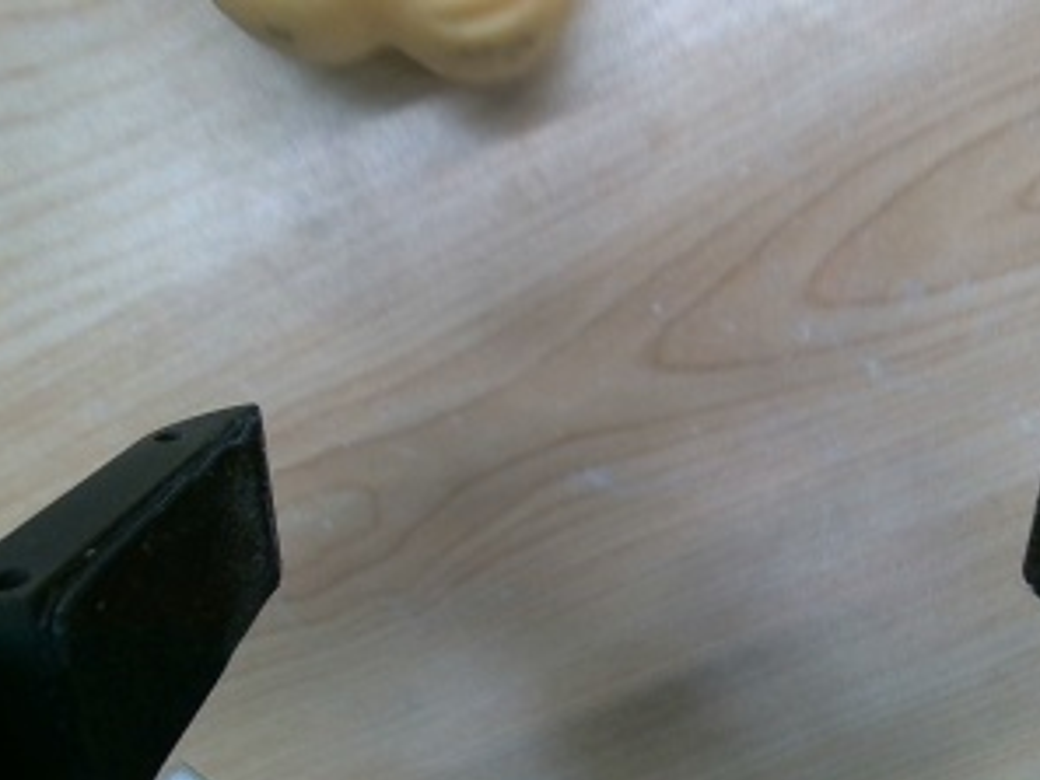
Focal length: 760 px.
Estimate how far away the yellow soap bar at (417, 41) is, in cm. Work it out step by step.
Real size ≈ 3.6 cm
Edge pixels: (274, 41), (555, 41)
Size in pixels = 555 − 274 = 281 px
Distance from the camera = focal length × real size ÷ size in pixels = 760 × 3.6 ÷ 281 = 9.7 cm
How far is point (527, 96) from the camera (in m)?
0.122
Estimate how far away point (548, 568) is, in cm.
13.6
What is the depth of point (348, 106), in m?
0.121
